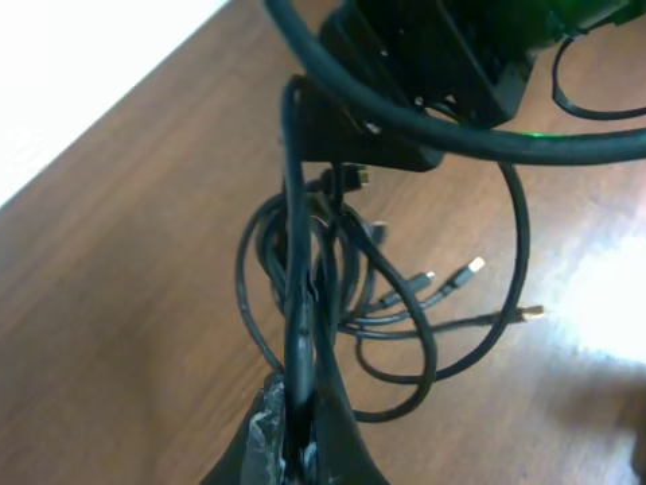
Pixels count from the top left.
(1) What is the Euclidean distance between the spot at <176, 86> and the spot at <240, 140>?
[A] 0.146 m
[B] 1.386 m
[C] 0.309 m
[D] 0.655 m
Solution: A
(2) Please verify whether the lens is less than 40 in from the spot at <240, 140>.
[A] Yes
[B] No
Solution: A
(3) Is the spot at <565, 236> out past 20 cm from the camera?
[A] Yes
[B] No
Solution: A
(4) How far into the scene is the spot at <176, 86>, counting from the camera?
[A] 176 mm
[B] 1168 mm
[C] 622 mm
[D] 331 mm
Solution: C
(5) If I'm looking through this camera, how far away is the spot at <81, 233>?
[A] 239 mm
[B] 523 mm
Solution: B
